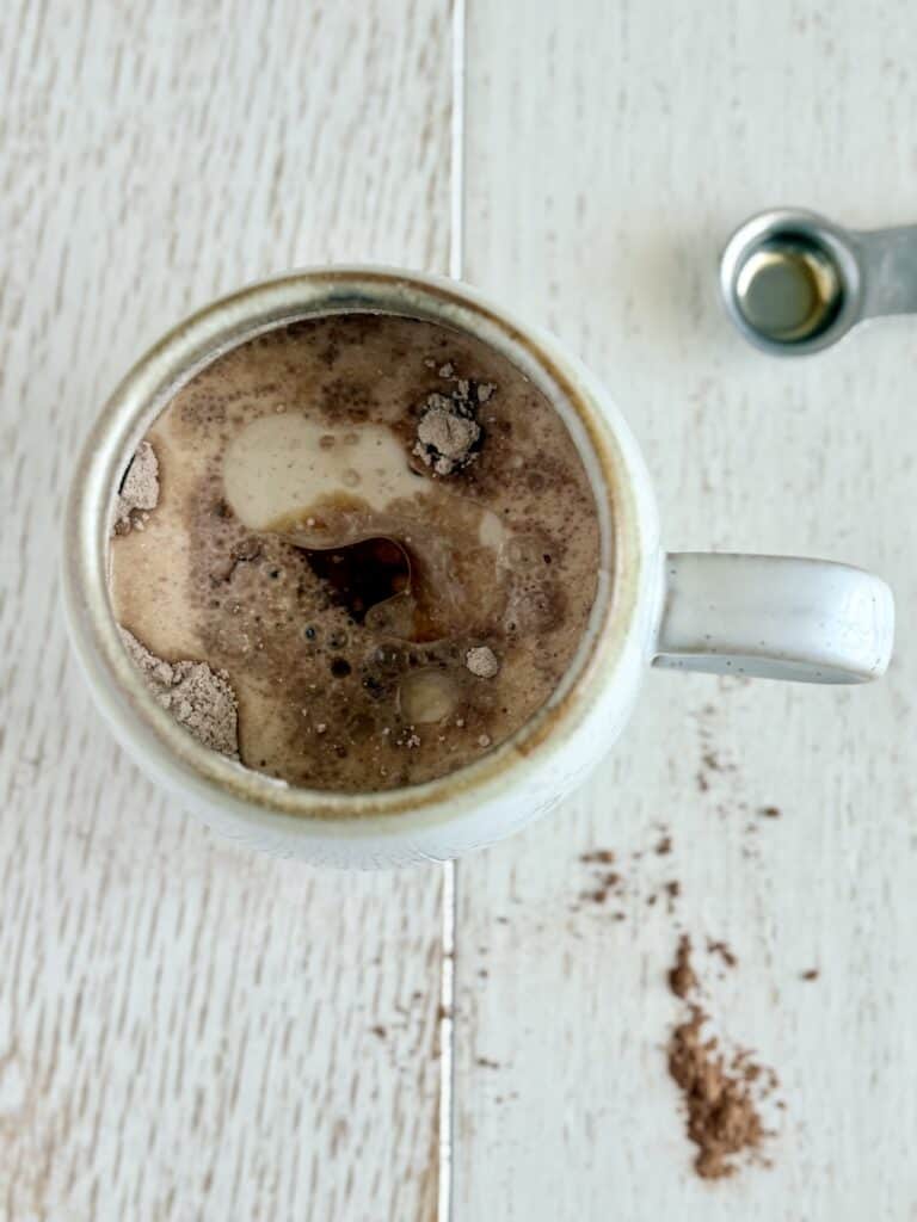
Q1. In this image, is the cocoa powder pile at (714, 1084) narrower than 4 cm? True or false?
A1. true

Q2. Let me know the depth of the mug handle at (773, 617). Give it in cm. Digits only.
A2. 34.2

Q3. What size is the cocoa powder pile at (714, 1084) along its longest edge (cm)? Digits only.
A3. 4.3

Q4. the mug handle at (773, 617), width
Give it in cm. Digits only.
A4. 1.8

